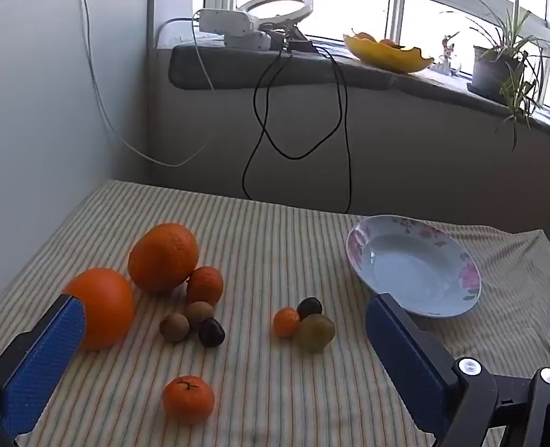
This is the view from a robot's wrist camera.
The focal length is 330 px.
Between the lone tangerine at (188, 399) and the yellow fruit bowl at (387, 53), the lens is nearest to the lone tangerine.
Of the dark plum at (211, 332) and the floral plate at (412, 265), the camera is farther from the floral plate.
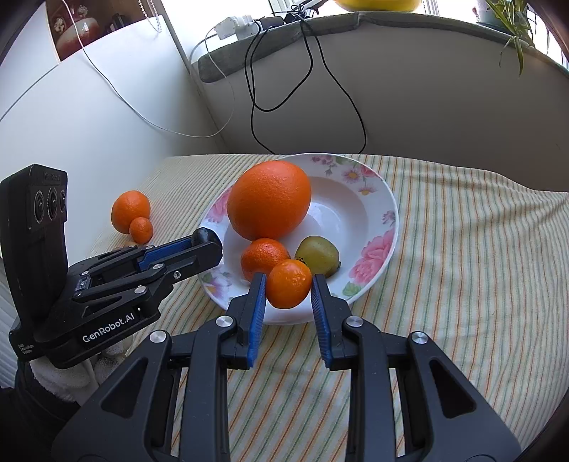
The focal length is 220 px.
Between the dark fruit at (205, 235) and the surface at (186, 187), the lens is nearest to the dark fruit at (205, 235).
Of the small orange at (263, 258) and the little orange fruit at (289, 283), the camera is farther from the small orange.
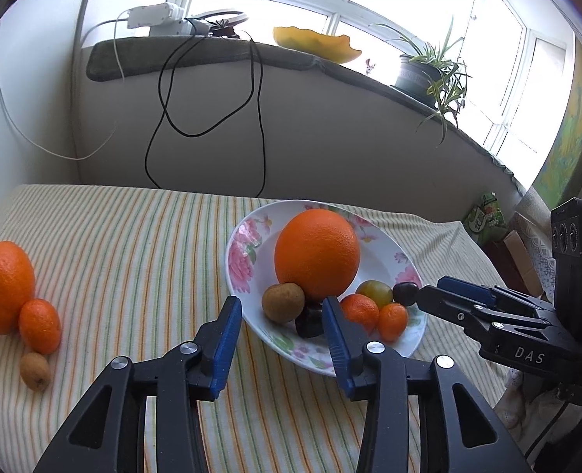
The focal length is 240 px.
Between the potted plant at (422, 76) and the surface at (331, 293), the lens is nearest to the surface at (331, 293).
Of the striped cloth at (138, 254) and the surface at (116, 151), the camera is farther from the surface at (116, 151).
